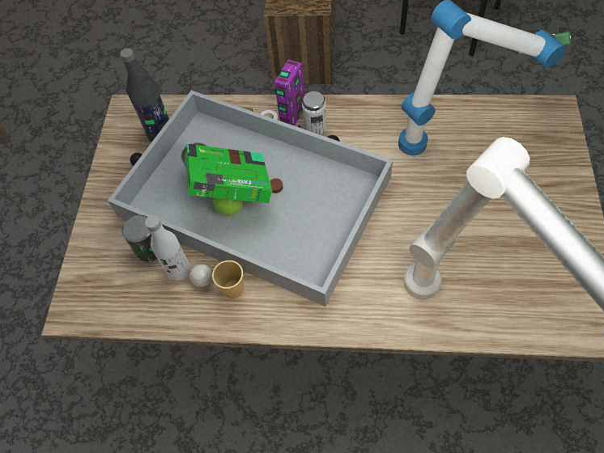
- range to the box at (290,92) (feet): 5
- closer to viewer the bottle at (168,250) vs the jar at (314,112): bottle
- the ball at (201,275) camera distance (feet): 4
